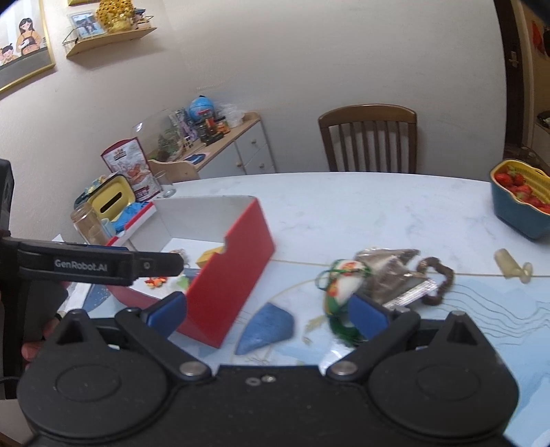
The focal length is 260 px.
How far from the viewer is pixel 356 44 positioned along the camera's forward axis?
830 millimetres

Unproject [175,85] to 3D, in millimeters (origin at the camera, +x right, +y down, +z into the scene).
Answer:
(-492, -775, 1102)

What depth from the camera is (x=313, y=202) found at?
0.54m

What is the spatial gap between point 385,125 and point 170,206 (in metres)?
0.98

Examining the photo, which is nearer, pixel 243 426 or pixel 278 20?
pixel 243 426

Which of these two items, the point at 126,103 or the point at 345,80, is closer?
the point at 126,103

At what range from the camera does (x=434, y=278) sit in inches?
12.13

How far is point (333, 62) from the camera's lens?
92.7 cm

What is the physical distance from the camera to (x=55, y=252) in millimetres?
110

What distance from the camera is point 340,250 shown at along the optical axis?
40.9 centimetres

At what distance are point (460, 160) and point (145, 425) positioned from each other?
140.1 cm

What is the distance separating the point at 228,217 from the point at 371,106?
0.89 m

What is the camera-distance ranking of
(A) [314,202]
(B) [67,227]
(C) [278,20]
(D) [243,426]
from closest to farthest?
1. (D) [243,426]
2. (A) [314,202]
3. (B) [67,227]
4. (C) [278,20]

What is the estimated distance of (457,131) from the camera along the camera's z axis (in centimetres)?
89.0

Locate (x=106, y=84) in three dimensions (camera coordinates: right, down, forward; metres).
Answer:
(-0.677, -0.623, 0.760)

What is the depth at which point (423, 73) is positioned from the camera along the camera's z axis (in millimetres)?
793

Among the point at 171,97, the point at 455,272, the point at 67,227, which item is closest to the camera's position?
the point at 455,272

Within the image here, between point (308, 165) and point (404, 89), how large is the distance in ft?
2.15

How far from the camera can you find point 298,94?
42.94 inches

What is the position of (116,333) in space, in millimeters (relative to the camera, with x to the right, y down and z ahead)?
(-55, 35, 74)

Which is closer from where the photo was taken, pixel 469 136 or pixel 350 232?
pixel 350 232

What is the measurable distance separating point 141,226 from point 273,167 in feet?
3.27

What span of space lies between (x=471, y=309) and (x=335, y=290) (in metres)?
0.20
